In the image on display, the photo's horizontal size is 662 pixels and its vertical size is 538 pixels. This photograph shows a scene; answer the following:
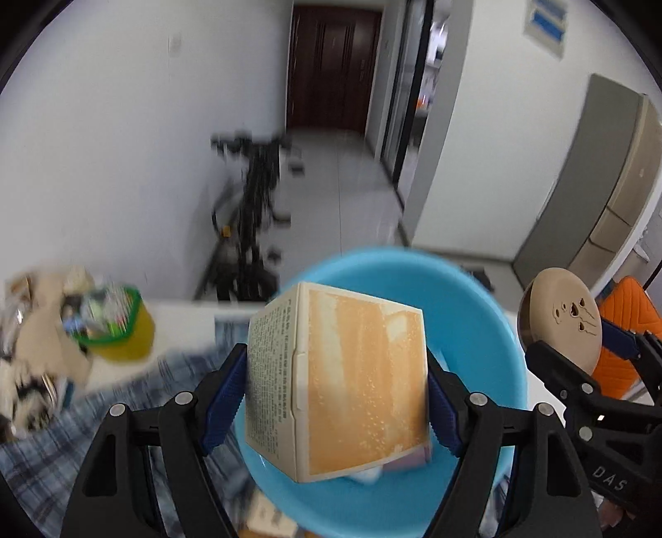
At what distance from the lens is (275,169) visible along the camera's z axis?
2.093 m

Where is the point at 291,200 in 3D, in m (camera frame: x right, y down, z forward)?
(-0.323, -0.653, 2.014)

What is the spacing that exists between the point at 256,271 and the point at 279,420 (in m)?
1.006

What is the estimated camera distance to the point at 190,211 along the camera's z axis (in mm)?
1092

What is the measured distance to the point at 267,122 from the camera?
2.296 metres

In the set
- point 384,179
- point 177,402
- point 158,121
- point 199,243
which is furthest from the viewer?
point 384,179

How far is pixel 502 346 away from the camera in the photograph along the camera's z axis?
0.235 meters

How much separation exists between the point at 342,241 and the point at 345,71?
9.300 ft

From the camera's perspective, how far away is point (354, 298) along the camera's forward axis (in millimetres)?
87

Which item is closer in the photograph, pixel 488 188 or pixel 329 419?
pixel 329 419

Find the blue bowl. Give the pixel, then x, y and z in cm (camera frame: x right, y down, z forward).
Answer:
[480, 331], at (17.6, 6.1, 25.8)

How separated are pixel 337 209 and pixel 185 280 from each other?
4.227 ft

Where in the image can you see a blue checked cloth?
(124, 397)

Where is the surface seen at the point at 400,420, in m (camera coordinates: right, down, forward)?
(0.025, 0.051, 0.079)

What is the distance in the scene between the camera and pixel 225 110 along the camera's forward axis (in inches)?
48.26

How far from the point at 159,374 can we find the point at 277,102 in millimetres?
3234

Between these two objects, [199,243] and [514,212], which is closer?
[199,243]

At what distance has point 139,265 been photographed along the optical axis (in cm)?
73.2

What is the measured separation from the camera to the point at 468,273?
1.551 m
